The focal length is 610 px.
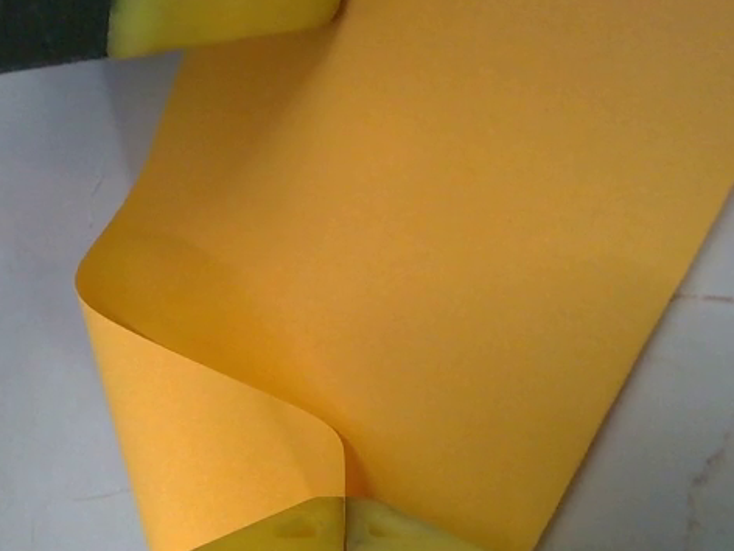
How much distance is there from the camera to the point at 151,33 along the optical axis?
0.07 metres

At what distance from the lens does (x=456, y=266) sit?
0.287 ft

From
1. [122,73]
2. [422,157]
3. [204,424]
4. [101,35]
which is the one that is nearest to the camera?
[101,35]

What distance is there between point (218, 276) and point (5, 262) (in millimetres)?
96

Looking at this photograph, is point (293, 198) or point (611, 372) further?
point (293, 198)

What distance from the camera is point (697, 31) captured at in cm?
7.1

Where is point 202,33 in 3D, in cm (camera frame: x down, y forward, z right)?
(-3.1, 7.8, -2.1)

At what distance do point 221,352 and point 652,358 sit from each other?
72 mm

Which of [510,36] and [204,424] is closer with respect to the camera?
[510,36]

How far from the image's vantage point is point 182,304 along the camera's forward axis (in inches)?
4.60

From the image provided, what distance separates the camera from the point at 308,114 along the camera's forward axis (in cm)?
10.1

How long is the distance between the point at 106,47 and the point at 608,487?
0.266ft

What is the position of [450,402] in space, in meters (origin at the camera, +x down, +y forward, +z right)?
(0.018, 0.088, 0.012)

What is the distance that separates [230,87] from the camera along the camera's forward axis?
0.11 meters

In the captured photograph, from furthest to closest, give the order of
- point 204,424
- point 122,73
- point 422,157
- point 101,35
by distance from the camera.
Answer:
1. point 122,73
2. point 204,424
3. point 422,157
4. point 101,35

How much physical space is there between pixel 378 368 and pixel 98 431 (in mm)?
88

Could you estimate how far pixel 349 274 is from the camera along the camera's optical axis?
0.316 ft

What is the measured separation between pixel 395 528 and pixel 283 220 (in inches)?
2.06

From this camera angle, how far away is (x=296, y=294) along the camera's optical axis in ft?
0.33

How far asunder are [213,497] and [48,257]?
8.4cm

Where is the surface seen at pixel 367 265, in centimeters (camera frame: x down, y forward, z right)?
(-0.1, 9.5, 0.0)

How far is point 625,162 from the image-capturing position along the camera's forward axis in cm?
7.5
